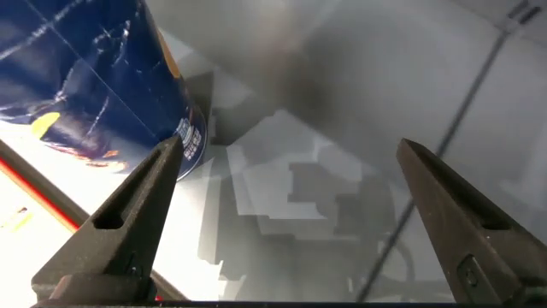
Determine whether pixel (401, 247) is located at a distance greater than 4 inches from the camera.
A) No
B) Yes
B) Yes
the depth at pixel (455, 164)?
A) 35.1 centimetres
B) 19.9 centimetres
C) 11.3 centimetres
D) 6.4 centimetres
B) 19.9 centimetres
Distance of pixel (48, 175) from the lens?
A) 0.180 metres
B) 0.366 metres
A) 0.180 metres
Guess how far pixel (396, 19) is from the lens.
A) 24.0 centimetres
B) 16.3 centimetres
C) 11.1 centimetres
A) 24.0 centimetres
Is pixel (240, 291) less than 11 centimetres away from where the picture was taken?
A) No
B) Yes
A) No
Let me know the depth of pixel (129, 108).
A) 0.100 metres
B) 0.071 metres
A) 0.100 metres
